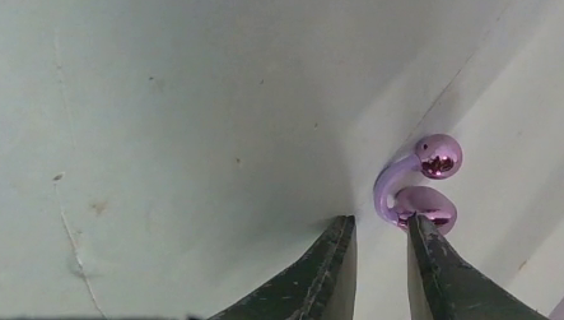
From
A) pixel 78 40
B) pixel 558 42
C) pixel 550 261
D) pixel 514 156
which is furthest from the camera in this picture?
pixel 550 261

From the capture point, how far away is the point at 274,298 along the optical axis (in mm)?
89

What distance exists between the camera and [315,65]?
0.350 feet

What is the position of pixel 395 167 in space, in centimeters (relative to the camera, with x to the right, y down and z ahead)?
(3.1, 0.2, 14.6)

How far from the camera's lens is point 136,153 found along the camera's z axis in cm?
9.4

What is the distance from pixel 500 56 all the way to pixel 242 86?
8.8 centimetres

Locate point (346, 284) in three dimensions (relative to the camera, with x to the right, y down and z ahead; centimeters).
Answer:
(1.4, 2.6, 11.6)

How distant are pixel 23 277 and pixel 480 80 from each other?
120 mm

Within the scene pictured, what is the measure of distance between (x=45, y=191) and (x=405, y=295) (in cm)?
15.6

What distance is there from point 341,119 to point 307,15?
3.0 cm

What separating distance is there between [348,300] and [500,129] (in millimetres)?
97

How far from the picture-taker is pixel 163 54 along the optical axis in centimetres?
8.6

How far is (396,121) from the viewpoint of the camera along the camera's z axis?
0.136 metres

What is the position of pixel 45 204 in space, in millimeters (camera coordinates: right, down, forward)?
(-35, 7, 89)

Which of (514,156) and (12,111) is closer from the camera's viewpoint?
(12,111)

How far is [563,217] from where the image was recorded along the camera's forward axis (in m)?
0.316

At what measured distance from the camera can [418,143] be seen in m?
0.148

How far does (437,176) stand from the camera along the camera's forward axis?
15.2cm

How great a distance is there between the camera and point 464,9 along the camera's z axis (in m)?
0.126

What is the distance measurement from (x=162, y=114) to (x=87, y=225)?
22 millimetres

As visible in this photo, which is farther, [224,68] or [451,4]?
[451,4]

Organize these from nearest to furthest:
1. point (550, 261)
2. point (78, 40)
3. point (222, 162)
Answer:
point (78, 40), point (222, 162), point (550, 261)

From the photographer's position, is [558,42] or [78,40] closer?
[78,40]
